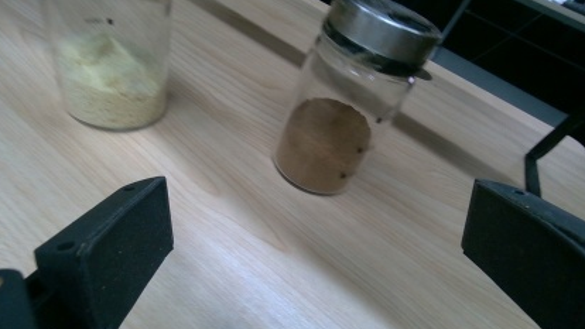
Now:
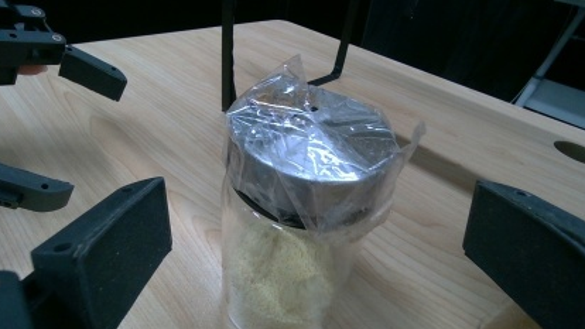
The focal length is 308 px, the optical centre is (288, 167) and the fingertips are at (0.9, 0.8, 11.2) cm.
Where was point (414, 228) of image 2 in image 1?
[256, 86]
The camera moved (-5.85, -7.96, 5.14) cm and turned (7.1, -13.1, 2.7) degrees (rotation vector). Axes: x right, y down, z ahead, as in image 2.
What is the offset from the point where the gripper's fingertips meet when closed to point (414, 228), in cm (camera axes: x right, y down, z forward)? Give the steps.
Same point in image 1: (256, 86)
Lens distortion: small
Corrected for the turn = (256, 86) rotated by (-7.1, 13.1, -2.7) degrees = (324, 126)
Shift in y = 126 - 228 = -102 px
Pixels from centre = 126 - 167 = -41 px
Depth = (focal length × move down - pixels from centre × move ahead) / shift = (308 × (-7.96) - (-41) × 5.14) / (-102) = (-2451.68 - (-210.74)) / (-102) = -2240.94 / (-102) = 22.0 cm
Right of the camera = (x - centre x) × depth / focal length = (414 - 288) × 22.0 / 308 = 9.0 cm
Down from the camera = (y - centre y) × depth / focal length = (228 - 167) × 22.0 / 308 = 4.4 cm
From the fingertips = (right, down, depth) - fingertips = (9.0, 4.4, 22.0) - (0.9, 0.8, 11.2) = (8.1, 3.6, 10.8) cm
Is that point where the fingertips would close? no
